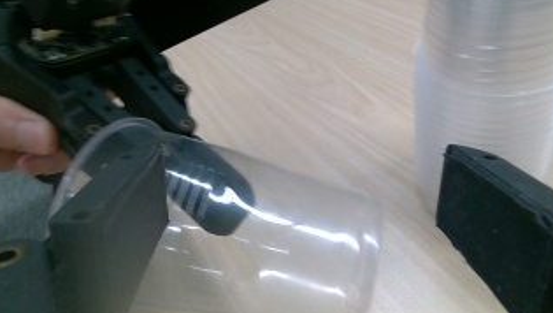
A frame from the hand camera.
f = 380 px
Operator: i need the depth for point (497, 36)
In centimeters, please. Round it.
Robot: Approximately 15 cm.
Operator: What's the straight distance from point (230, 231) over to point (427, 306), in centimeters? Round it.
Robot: Approximately 11 cm.
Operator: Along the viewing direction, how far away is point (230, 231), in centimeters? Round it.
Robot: Approximately 15 cm.
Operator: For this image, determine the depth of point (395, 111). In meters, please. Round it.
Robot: Approximately 0.30 m.
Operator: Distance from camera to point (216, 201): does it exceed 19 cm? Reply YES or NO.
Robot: NO.
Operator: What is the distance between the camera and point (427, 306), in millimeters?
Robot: Approximately 194 mm.
